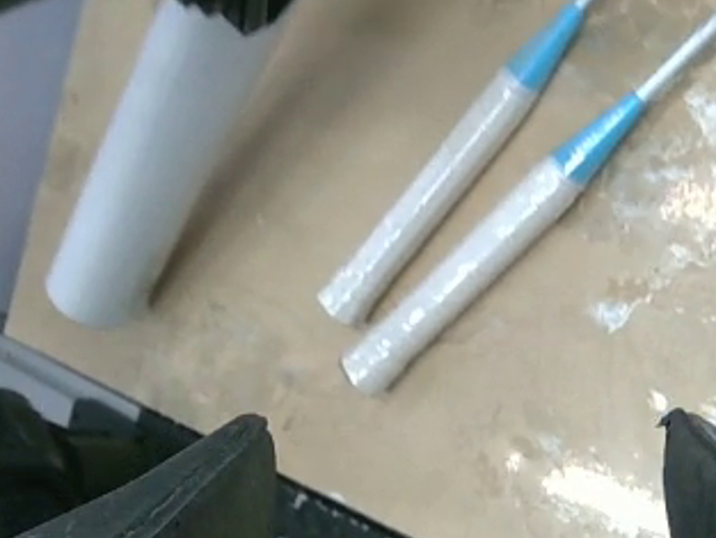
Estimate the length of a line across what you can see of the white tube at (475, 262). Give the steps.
Physical size ≈ 15.3 cm
Edge pixels: (353, 384), (563, 176)
Size in pixels = √((563 - 353)² + (384 - 176)²) = 296 px
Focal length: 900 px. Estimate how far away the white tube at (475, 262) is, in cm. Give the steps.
Depth = focal length · physical size / size in pixels = 900 · 15.3 / 296 = 46.5 cm
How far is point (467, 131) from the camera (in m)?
0.46
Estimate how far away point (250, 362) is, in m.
0.57
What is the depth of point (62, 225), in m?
0.71
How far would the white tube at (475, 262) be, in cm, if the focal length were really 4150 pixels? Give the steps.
Depth = focal length · physical size / size in pixels = 4150 · 15.3 / 296 = 214.5 cm
